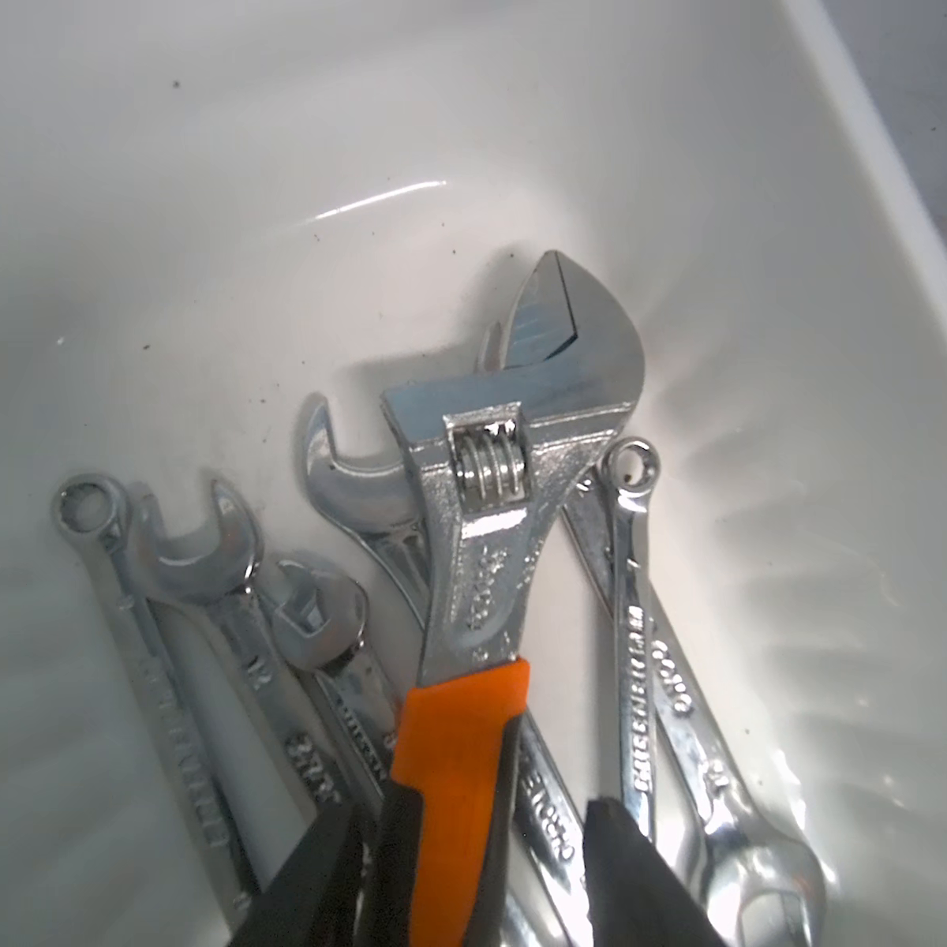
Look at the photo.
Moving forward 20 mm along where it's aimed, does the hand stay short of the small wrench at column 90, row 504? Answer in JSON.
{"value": true}

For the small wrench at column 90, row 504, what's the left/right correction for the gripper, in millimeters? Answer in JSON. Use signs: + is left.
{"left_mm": 82}

